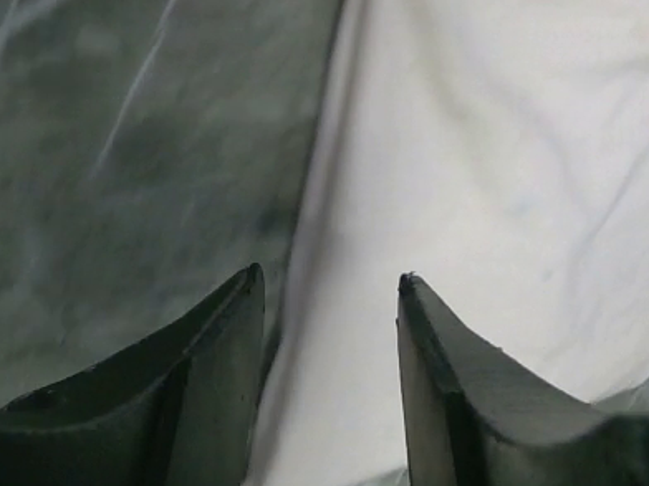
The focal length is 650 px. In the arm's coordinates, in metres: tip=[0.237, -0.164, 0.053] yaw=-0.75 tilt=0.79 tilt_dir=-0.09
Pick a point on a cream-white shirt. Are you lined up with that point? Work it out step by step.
Cream-white shirt: at (557, 90)
Going straight down, the gripper lands at: (239, 221)
Gap right in the picture: about 0.116 m
Gap up in the picture: about 0.022 m
Picture right, in the arm's axes = (cos(yaw), sin(yaw)) = (cos(-0.75), sin(-0.75)) = (0.732, -0.682)
Picture up, in the arm's axes = (-sin(yaw), cos(yaw)) = (0.682, 0.732)
Move = gap right * picture right + gap up * picture up = 0.116 * (0.732, -0.682) + 0.022 * (0.682, 0.732) = (0.100, -0.063) m
Target = tip + move = (0.237, -0.164) + (0.100, -0.063) = (0.337, -0.227) m
Distance to move = sqrt(0.100^2 + (-0.063)^2) = 0.118 m
Lined up (within 0.02 m)? 0.118 >= 0.02, so no
